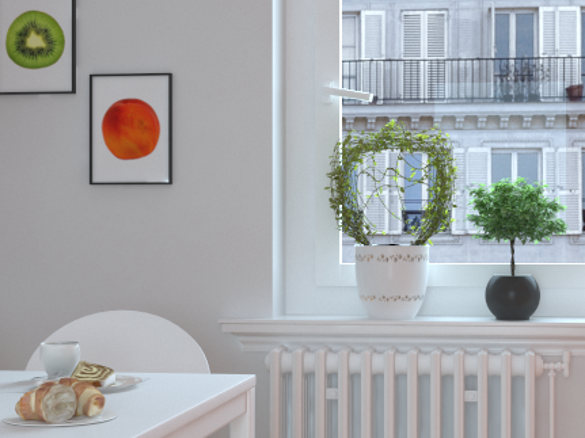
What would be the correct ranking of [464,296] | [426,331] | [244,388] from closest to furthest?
[244,388]
[426,331]
[464,296]

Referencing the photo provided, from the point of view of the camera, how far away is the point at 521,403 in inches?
131

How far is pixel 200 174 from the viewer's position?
3.51 metres

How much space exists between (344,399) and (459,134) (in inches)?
33.7

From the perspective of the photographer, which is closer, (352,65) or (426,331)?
(426,331)

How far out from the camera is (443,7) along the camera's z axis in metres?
3.54

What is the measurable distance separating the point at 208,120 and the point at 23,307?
2.56 feet

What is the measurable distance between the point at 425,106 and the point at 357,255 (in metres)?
0.51

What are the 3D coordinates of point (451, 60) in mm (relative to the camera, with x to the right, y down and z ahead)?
(470, -470, 3536)

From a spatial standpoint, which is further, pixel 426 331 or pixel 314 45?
pixel 314 45

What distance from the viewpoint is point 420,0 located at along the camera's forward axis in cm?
356

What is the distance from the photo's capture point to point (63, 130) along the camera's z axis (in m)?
3.60

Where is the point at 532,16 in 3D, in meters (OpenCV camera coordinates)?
(0.70, -0.59, 3.49)

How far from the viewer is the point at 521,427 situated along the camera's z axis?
10.9ft

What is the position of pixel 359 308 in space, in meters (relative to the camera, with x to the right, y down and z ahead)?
(0.20, 0.27, 3.60)

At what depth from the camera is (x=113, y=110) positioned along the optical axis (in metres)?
3.56

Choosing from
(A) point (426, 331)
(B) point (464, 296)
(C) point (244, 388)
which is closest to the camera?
(C) point (244, 388)

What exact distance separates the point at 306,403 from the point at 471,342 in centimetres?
50

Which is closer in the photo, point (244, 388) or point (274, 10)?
point (244, 388)

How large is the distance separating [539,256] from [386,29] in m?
0.82

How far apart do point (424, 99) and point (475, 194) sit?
1.16 ft

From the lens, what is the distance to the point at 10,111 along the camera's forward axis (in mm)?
3631

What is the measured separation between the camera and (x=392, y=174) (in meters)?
3.57
